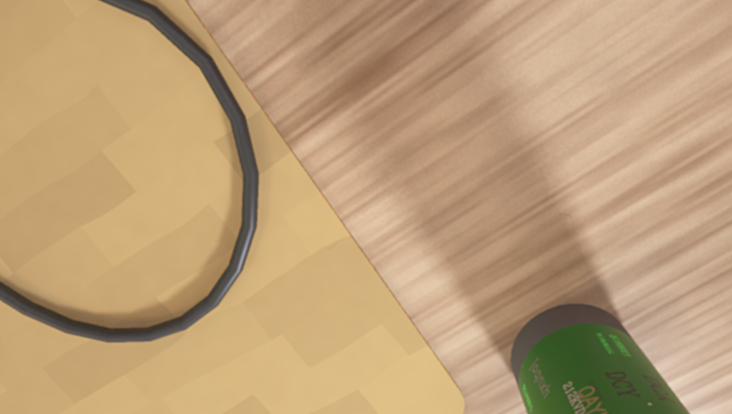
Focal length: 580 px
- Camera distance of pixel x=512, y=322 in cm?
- That's 22.2 cm.
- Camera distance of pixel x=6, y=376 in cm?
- That's 23.6 cm.
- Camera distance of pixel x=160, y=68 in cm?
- That's 19.5 cm.
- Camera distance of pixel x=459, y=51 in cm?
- That's 19.1 cm.
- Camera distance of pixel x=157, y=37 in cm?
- That's 19.1 cm.
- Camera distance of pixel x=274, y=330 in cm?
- That's 22.5 cm.
